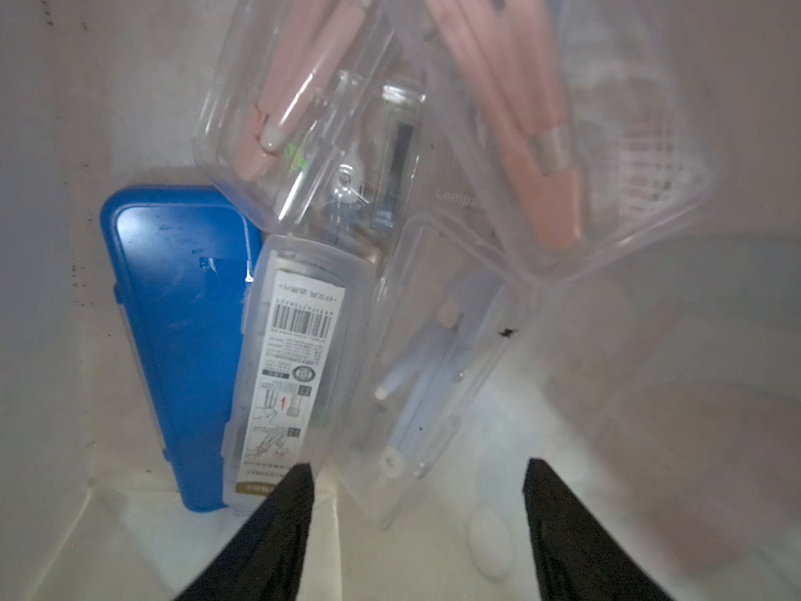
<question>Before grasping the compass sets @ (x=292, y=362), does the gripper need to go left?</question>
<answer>Yep.</answer>
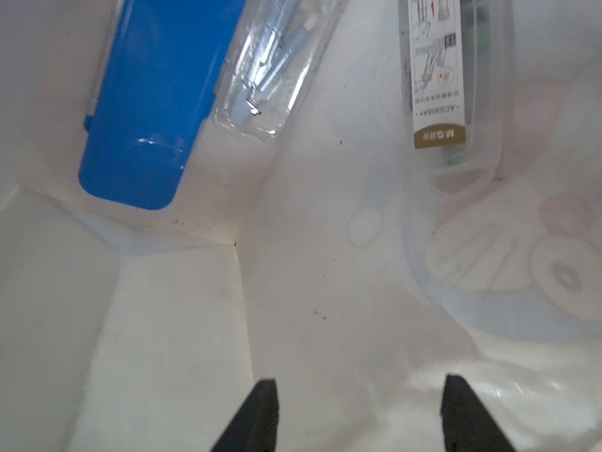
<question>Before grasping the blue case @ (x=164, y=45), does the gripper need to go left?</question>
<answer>Yep.</answer>
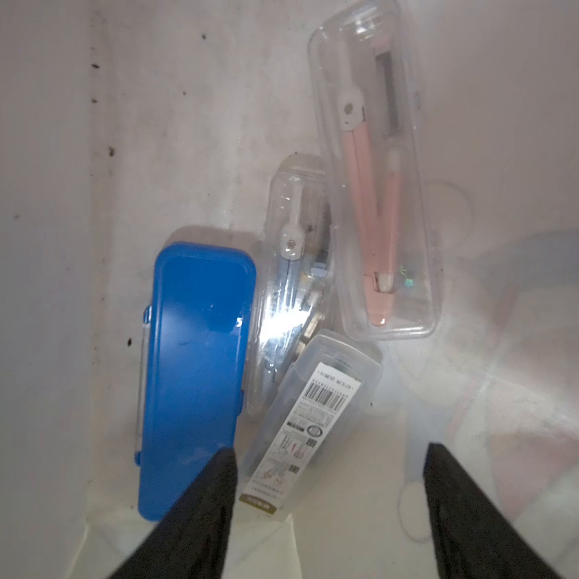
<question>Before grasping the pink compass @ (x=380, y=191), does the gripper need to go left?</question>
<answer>Nope.</answer>
